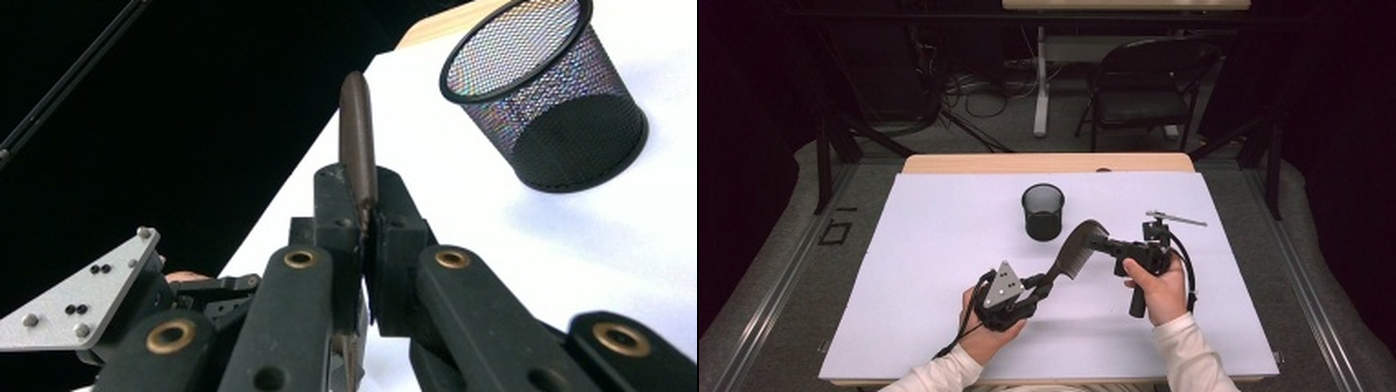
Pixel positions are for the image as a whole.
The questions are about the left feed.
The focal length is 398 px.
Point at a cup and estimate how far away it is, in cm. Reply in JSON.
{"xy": [544, 92], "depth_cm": 20.7}
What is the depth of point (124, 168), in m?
1.117
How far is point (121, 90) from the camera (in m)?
1.084
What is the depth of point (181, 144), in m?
1.191
